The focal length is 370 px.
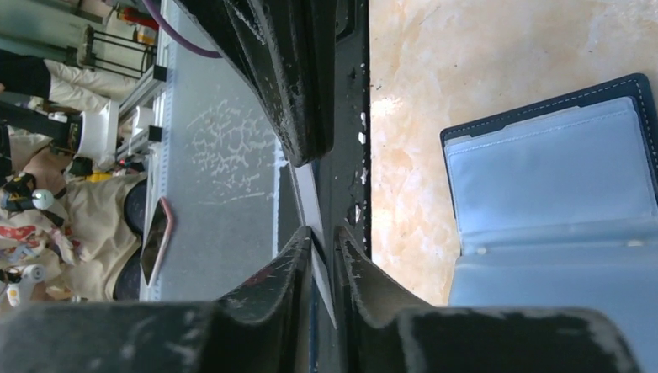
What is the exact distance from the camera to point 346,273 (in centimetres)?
9.7

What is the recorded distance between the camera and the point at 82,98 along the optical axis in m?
3.433

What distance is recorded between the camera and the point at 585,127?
0.175 m

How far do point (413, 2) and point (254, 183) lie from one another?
24.8 centimetres

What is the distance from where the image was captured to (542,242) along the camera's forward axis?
0.184 meters

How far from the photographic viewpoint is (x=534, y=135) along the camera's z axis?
0.630ft

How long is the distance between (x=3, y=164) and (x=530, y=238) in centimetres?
108.1

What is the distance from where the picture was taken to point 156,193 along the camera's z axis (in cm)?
67.5

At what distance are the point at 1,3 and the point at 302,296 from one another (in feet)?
16.380

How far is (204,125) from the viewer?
1.774 ft

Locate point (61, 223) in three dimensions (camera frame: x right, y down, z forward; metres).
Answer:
(-0.643, 0.089, 0.873)

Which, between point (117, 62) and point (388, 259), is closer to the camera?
point (388, 259)

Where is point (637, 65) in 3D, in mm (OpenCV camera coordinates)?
(147, -58, 170)

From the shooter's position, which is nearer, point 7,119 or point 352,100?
point 352,100

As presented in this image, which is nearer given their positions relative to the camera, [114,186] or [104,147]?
[104,147]

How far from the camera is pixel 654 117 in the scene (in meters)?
0.162

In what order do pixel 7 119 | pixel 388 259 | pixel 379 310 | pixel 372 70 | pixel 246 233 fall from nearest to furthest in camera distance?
pixel 379 310 < pixel 388 259 < pixel 372 70 < pixel 246 233 < pixel 7 119

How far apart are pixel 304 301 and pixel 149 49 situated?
4.031m

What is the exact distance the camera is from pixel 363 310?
70mm

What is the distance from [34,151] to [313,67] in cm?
108.1

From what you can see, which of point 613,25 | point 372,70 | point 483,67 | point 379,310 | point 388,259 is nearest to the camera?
point 379,310

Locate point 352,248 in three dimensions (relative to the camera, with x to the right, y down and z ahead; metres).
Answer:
(0.008, 0.020, 0.116)

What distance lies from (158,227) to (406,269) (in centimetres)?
50.8
